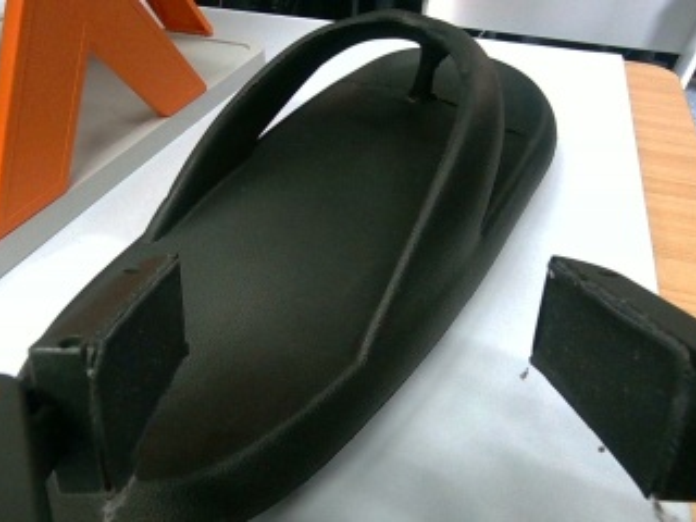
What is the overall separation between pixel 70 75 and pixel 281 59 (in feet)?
0.271

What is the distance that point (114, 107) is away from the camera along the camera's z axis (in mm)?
247

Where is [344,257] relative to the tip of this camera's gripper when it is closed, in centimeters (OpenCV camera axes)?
(-0.2, -0.8, 4.6)

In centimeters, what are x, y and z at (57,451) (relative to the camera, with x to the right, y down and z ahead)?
(-4.0, 2.7, 6.3)

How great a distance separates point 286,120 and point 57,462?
0.185 metres

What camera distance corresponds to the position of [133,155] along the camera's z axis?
21.9 centimetres

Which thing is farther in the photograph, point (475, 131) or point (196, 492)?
point (475, 131)

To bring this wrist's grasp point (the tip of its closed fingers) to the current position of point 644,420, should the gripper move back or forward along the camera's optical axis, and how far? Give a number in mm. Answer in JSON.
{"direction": "back", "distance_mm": 36}

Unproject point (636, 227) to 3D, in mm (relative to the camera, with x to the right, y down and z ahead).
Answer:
(120, -14, 207)

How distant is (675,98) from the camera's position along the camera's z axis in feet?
1.123

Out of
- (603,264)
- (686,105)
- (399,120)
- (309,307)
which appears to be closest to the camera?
(309,307)

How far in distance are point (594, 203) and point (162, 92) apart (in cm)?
21.0

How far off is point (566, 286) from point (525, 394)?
0.208 feet

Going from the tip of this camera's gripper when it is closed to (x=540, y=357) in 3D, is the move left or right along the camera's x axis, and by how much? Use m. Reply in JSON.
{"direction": "right", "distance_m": 0.040}

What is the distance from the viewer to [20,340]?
14.7cm

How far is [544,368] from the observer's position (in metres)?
0.102

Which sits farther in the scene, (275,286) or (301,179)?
(301,179)

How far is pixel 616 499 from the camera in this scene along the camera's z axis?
125 mm

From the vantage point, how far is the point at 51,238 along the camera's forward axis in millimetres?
184

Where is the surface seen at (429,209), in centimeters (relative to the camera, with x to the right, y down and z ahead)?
(2.3, -1.5, 13.9)

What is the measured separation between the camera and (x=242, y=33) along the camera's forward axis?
0.367 meters

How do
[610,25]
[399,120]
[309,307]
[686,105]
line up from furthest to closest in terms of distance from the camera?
[610,25] → [686,105] → [399,120] → [309,307]

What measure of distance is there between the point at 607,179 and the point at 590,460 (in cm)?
14.8

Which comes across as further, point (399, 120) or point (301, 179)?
point (399, 120)

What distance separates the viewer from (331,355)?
0.425 ft

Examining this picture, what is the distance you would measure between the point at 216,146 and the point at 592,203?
16.4 cm

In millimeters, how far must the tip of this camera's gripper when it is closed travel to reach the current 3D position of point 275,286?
44
